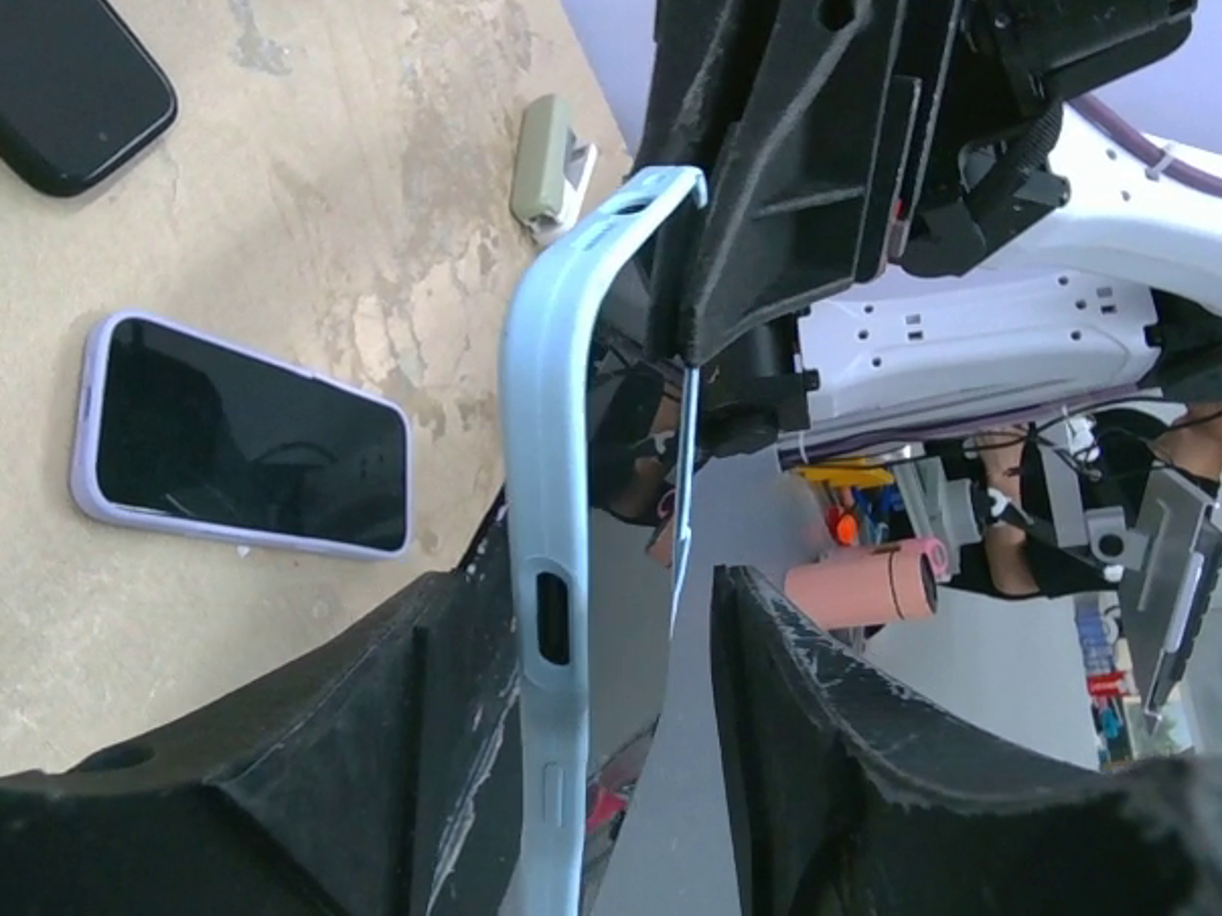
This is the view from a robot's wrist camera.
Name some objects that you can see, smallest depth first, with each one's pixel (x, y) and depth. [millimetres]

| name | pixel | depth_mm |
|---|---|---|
| black smartphone | [181, 430] | 311 |
| beige plastic device | [554, 169] | 568 |
| pink cylinder | [882, 584] | 821 |

